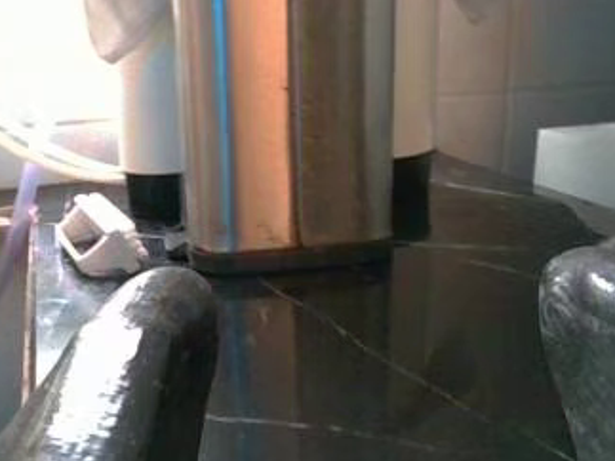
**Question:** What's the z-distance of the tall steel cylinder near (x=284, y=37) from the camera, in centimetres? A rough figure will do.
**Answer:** about 35 cm

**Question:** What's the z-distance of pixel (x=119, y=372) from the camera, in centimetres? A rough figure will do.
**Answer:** about 7 cm

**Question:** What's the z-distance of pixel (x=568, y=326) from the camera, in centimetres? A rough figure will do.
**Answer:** about 9 cm

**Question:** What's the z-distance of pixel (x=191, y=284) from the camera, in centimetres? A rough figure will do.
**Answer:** about 9 cm

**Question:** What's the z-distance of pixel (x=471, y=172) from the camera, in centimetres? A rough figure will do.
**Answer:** about 56 cm

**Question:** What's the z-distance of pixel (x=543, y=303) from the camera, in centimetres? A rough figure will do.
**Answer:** about 10 cm

